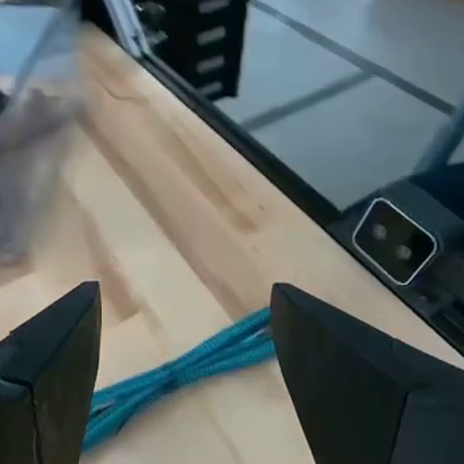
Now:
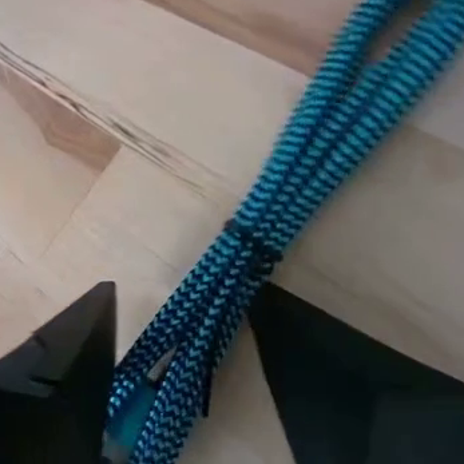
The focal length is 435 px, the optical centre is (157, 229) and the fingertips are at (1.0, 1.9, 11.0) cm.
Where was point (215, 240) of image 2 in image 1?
[155, 368]
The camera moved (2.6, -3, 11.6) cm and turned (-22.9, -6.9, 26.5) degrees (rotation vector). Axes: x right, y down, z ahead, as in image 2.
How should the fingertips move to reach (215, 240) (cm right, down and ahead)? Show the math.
In image 1: (155, 368)
Lens distortion: small
Corrected for the turn = (155, 368) rotated by (22.9, 6.9, -26.5) degrees = (227, 171)
Disparity in y = 171 − 240 = -69 px
Pixels from centre = 171 − 229 = -58 px
Depth = (focal length × move down − pixels from centre × move ahead) ÷ disparity = (435 × (-3) − (-58) × 11.6) ÷ (-69) = (-1305 − (-672.8)) ÷ (-69) = -632.2 ÷ (-69) = 9.2 cm
Right of the camera = (x − centre x) × depth ÷ focal length = (215 − 157) × 9.2 ÷ 435 = 1.2 cm
Down from the camera = (y − centre y) × depth ÷ focal length = (240 − 229) × 9.2 ÷ 435 = 0.2 cm
From the fingertips = (right, down, depth) − fingertips = (1.2, 0.2, 9.2) − (1.0, 1.9, 11.0) = (0.2, -1.7, -1.8) cm
Between the fingers? no
